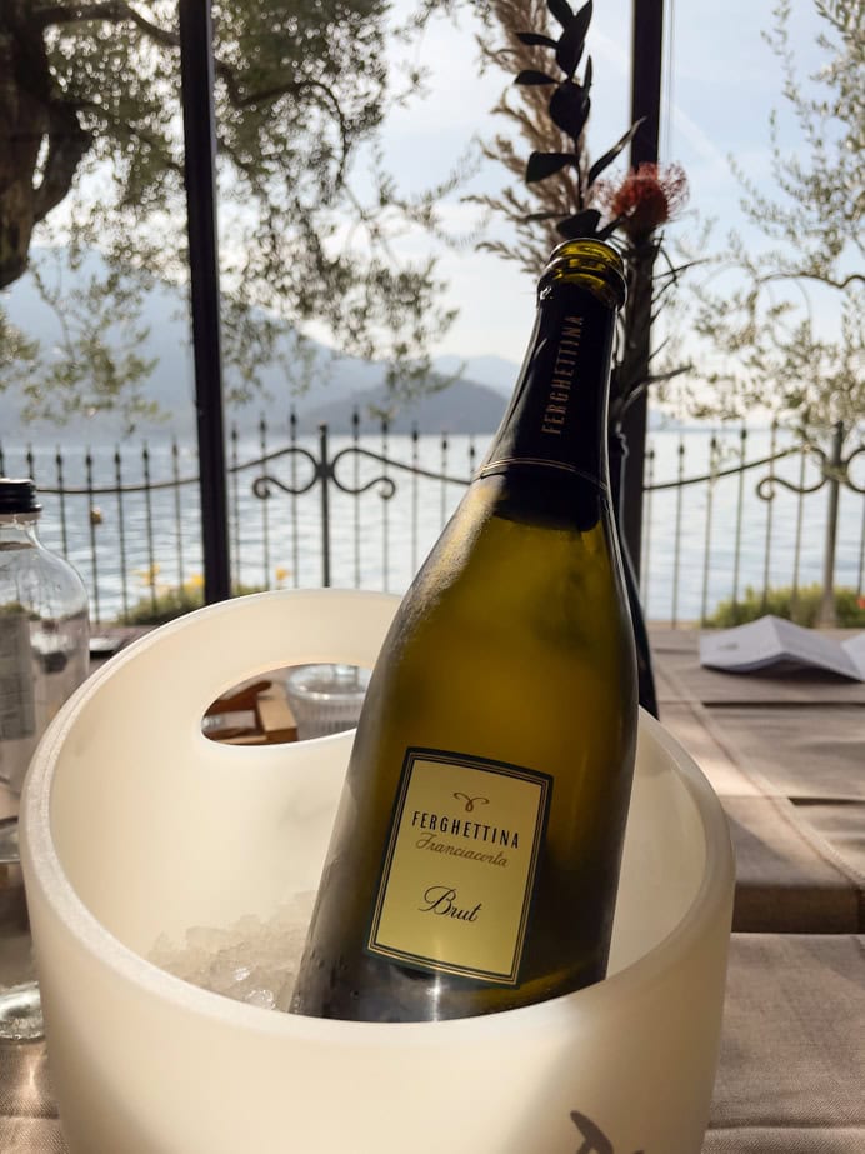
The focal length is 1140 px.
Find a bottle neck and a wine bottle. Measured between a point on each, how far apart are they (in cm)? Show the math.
Bottle neck: pixel (561, 393), depth: about 38.9 cm
Wine bottle: pixel (498, 714), depth: about 39.3 cm
Offset in the image plane: about 11.3 cm
Depth offset = 39.3 - 38.9 = 0.4 cm
Distance = sqrt(offset in the image plane^2 + depth offset^2) = sqrt(11.3^2 + 0.4^2) = 11.3 cm
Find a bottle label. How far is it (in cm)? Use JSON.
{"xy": [461, 867], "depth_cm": 31.6}
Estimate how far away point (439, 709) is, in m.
0.397
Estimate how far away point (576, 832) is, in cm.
36.5
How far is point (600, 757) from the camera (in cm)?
38.9
